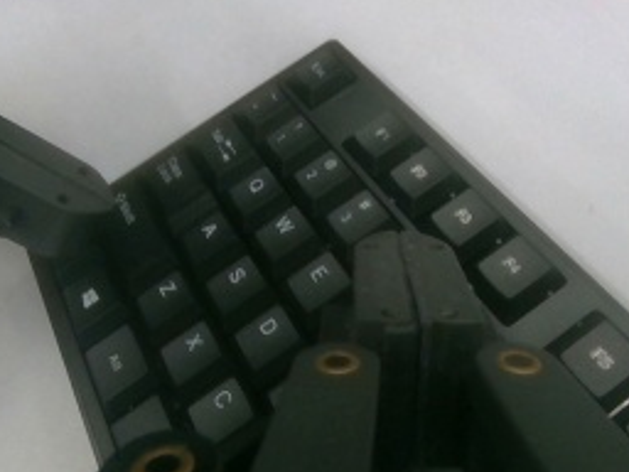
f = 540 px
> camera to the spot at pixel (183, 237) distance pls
I'd say 16.2 cm.
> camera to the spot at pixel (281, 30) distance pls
I'd say 22.8 cm.
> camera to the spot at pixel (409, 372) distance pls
I'd say 7.4 cm.
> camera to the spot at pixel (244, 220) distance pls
I'd say 15.9 cm.
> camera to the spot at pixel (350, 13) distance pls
I'd say 22.3 cm.
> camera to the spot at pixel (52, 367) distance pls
I'd say 17.4 cm.
